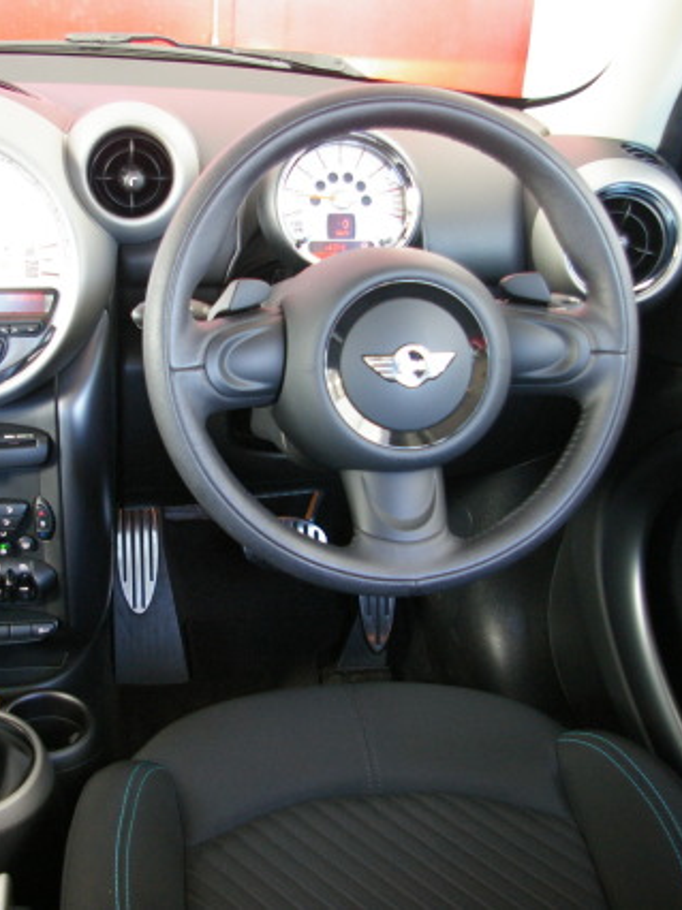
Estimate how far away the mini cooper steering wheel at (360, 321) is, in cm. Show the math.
Edges: (389, 84), (389, 596)
Real span ≈ 38.2 cm
Apparent span = 596 − 84 = 512 px
Focal length ≈ 1140 px
Distance = focal length × real span ÷ apparent span = 1140 × 38.2 ÷ 512 = 85.1 cm
